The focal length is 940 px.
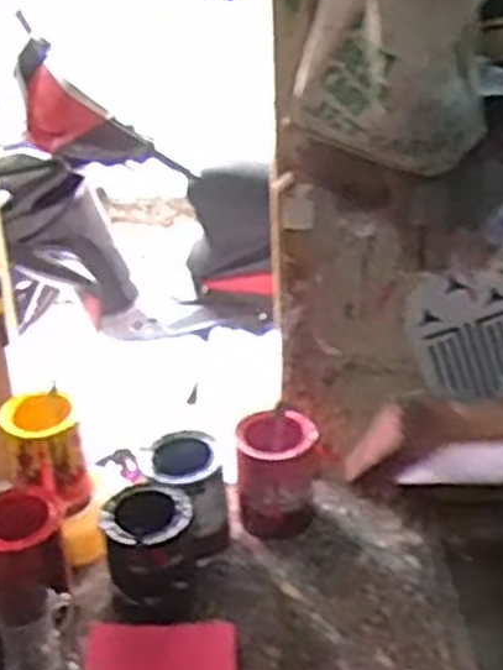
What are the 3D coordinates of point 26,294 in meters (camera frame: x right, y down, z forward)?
(-0.637, -0.113, 2.643)

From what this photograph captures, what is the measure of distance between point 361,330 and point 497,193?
0.32 meters

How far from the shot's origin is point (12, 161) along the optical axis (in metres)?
2.07

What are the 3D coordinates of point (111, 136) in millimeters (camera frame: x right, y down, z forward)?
(-326, -463, 2162)

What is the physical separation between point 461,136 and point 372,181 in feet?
0.58

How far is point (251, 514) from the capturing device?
1309mm

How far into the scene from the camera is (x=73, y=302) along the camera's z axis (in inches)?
105.65

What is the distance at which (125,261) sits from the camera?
2525 millimetres

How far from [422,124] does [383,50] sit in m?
0.11

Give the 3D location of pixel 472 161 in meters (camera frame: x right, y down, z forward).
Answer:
(0.258, -0.203, 1.105)

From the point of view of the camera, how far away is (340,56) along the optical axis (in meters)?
0.98

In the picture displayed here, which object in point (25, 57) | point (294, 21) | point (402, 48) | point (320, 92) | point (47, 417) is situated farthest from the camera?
point (25, 57)

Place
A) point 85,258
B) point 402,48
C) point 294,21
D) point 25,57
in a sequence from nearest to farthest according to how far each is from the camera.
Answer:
point 402,48 < point 294,21 < point 25,57 < point 85,258

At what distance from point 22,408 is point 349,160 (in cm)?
54.9

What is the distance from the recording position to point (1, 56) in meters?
1.99

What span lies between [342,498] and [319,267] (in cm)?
33.6

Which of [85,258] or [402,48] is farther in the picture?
[85,258]

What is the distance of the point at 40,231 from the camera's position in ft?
7.61

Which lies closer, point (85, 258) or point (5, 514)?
point (5, 514)

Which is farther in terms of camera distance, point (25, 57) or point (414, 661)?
point (25, 57)

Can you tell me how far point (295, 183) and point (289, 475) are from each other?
0.39 metres

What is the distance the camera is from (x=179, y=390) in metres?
2.75

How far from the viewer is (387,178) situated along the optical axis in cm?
117.2
